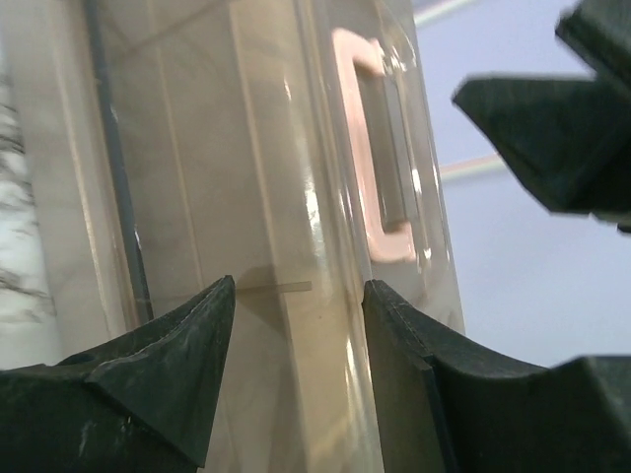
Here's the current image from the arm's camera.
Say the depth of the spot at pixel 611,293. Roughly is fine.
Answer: around 70 cm
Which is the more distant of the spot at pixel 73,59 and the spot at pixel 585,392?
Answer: the spot at pixel 73,59
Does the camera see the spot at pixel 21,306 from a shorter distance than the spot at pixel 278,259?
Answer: no
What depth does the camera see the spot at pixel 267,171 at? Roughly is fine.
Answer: around 14 cm
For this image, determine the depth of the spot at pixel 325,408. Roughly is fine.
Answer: around 14 cm
